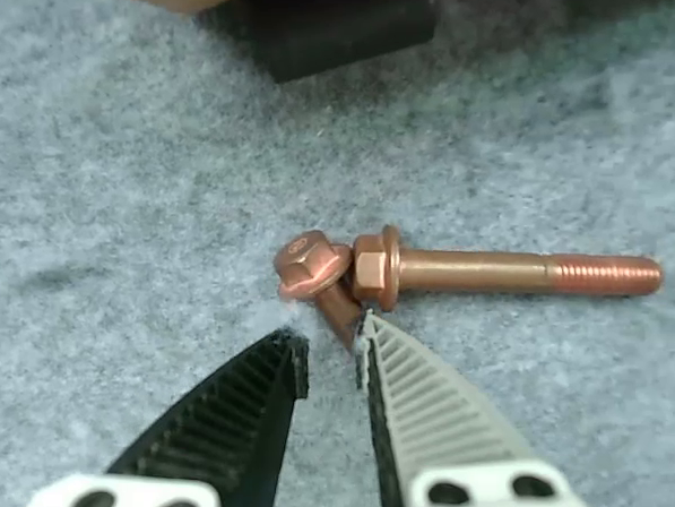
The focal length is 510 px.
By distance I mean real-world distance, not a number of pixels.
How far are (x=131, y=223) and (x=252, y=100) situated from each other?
44mm

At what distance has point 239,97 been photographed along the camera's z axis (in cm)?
11.9

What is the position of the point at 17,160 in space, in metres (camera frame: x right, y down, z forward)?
(-0.078, -0.023, 0.125)

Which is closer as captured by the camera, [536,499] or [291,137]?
[536,499]

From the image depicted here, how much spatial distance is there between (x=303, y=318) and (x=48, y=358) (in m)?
0.073

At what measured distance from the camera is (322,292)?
0.381 ft

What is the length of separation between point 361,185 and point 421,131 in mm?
19

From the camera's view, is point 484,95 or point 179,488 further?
point 484,95

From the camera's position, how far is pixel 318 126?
12.0 cm

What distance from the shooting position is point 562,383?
142 mm

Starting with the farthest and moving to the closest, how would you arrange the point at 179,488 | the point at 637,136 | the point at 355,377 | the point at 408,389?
the point at 355,377 → the point at 637,136 → the point at 408,389 → the point at 179,488

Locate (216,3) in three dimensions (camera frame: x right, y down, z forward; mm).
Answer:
(-25, -51, 105)

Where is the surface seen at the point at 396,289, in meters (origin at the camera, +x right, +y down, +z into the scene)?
(0.013, 0.008, 0.117)

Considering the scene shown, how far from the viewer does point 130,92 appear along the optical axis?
4.68 inches

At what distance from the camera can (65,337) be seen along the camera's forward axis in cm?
14.0

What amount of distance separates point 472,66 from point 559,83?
0.020 metres

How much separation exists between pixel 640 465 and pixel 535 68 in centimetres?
11.8

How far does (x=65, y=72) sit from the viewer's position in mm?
118

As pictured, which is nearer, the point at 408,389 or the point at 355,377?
the point at 408,389

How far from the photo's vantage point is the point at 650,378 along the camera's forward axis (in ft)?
0.460

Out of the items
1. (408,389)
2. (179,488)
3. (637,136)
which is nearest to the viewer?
(179,488)

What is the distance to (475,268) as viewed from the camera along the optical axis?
0.121m

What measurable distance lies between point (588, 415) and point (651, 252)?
0.162ft
